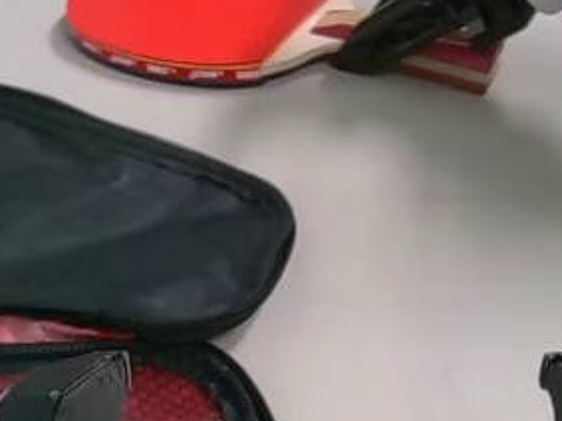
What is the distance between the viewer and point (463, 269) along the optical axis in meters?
0.31

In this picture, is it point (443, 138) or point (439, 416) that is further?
point (443, 138)

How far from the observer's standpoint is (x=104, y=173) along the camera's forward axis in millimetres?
336

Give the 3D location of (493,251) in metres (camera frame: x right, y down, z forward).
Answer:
(0.086, 0.017, 0.316)

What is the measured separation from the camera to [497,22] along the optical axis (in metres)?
0.39

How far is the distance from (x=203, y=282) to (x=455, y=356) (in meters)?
0.09

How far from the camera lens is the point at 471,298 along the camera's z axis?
0.957ft

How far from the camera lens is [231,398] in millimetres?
232

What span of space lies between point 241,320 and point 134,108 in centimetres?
18.6

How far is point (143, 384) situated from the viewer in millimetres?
238

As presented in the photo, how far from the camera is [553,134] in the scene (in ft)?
1.28

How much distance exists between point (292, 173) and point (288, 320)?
100mm

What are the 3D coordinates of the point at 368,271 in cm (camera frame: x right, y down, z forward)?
(3.4, 2.4, 30.4)

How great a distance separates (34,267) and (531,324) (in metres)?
0.18

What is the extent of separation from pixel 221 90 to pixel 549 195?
0.18m

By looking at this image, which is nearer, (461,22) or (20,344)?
(20,344)

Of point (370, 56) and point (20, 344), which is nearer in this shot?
point (20, 344)

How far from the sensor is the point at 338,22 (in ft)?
1.49

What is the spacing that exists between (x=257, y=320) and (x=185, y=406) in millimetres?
51

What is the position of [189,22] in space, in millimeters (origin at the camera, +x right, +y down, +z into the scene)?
(-54, -109, 477)

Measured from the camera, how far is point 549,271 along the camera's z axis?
30.5 cm
